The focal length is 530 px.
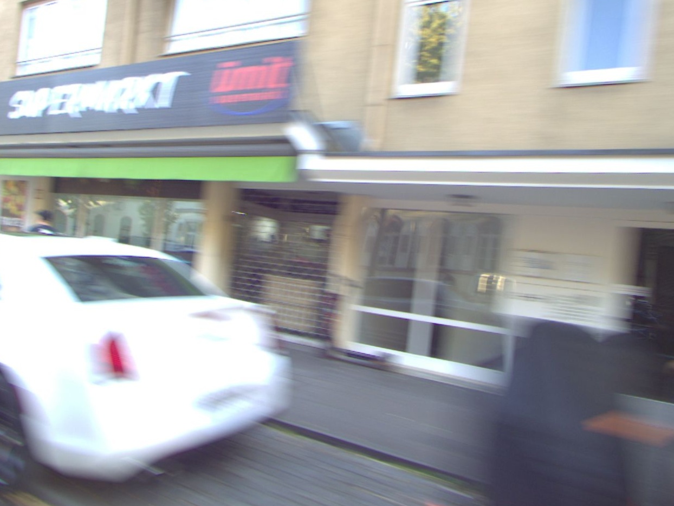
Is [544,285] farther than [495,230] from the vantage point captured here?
No

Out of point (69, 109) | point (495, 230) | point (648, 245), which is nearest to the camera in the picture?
point (495, 230)

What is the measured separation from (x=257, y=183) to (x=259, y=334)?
3859mm

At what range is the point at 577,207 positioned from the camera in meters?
6.53

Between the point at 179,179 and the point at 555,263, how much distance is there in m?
5.39

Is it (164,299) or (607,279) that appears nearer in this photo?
(164,299)

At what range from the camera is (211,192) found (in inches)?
359

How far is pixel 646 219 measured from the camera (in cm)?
625

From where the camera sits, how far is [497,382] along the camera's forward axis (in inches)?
270

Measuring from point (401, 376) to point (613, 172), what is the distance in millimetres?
3498

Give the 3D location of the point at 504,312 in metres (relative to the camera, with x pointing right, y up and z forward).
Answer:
(2.54, -0.88, 8.31)

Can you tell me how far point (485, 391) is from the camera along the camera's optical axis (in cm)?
677

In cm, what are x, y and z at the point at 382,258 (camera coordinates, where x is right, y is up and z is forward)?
(74, -9, 880)

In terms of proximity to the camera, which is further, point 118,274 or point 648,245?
point 648,245

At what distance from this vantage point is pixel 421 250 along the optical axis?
31.3 ft

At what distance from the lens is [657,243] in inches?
454

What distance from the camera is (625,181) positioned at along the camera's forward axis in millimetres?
5247

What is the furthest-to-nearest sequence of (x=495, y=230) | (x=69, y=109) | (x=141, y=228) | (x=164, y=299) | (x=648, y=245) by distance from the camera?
(x=141, y=228), (x=648, y=245), (x=69, y=109), (x=495, y=230), (x=164, y=299)

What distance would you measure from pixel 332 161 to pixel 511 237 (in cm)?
242

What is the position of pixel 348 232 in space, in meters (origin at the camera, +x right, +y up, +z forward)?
(0.15, 0.28, 7.80)

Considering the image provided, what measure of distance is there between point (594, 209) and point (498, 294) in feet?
7.36

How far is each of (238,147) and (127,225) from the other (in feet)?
22.8

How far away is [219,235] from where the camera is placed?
29.6 ft
